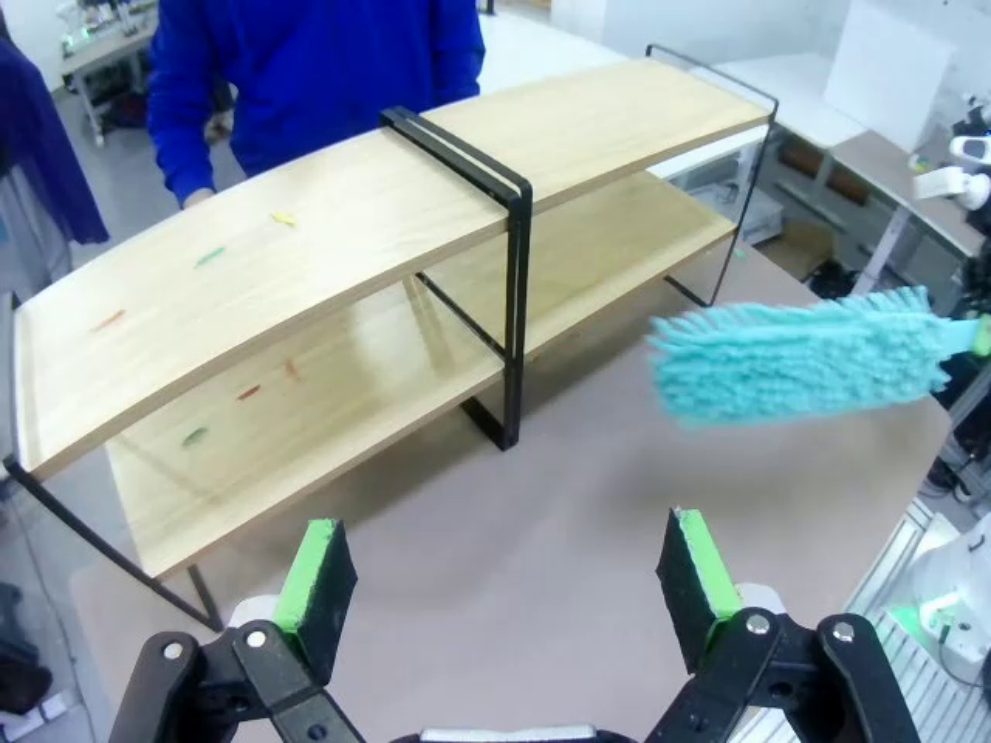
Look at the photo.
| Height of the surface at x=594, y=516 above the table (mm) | 0 |
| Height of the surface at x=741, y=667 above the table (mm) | 503 |
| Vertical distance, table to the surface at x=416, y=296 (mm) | 152 |
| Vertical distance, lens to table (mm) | 597 |
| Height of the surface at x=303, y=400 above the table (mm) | 157 |
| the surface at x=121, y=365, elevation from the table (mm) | 341 |
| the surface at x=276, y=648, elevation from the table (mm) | 497 |
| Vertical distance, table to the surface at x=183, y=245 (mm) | 341 |
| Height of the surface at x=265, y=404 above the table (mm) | 157 |
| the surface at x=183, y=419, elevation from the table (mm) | 157 |
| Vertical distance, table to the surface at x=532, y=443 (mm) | 0 |
